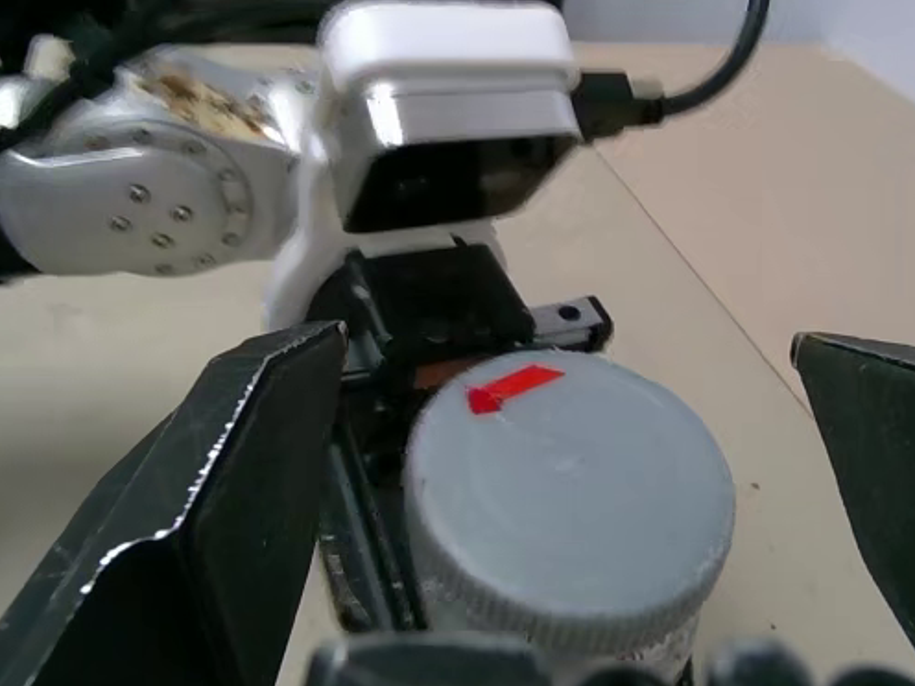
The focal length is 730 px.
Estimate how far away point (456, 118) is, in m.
0.124
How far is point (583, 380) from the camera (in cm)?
12.0
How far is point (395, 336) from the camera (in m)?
0.148
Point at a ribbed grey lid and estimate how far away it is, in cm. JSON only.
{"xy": [567, 489], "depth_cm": 10.1}
